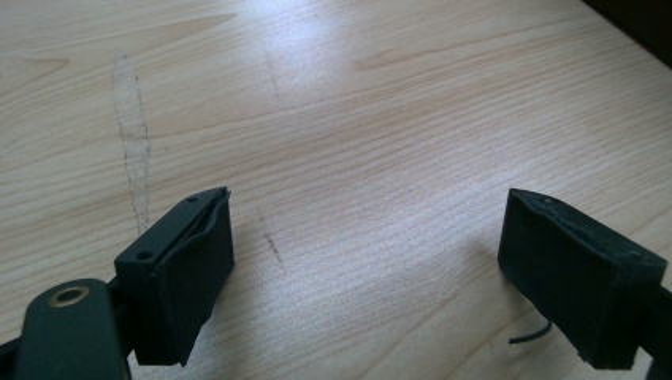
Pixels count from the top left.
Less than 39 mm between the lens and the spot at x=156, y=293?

No.

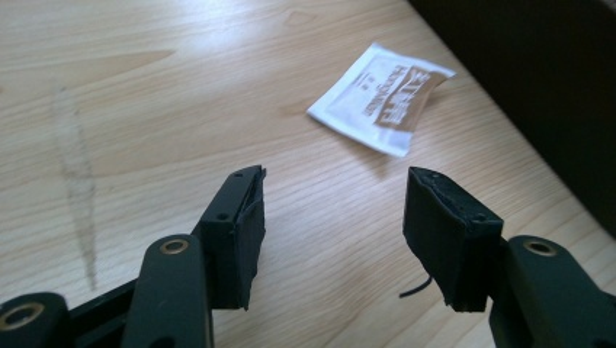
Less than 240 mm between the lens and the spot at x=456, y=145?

Yes.

